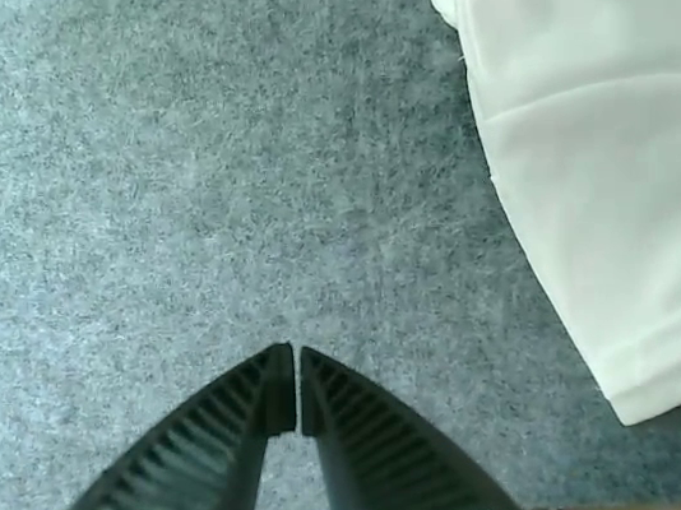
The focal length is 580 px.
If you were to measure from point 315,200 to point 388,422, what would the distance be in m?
0.104

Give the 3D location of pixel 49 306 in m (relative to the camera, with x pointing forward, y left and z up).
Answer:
(0.219, 0.112, -0.020)

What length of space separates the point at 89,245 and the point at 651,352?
197mm

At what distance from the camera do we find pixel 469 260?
193 mm

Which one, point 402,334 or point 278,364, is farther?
point 402,334

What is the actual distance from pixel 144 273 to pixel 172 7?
0.092m

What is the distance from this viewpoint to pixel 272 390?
0.116 metres

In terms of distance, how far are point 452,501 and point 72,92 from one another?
0.184 m

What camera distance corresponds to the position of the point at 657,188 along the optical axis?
0.184m

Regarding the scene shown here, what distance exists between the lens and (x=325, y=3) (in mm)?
185

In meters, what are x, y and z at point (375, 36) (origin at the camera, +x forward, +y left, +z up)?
(0.185, -0.011, 0.069)

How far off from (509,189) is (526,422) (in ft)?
0.272

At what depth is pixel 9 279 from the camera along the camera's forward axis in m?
0.219

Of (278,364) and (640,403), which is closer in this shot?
(278,364)

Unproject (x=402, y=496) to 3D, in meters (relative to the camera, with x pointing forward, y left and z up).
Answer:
(0.087, -0.009, -0.036)

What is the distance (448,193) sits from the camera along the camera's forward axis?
190 mm

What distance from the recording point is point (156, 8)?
191mm

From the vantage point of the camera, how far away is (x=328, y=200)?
195 millimetres

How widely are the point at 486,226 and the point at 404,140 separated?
0.039m

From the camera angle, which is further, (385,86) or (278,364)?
(385,86)

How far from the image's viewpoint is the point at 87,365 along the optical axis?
220mm
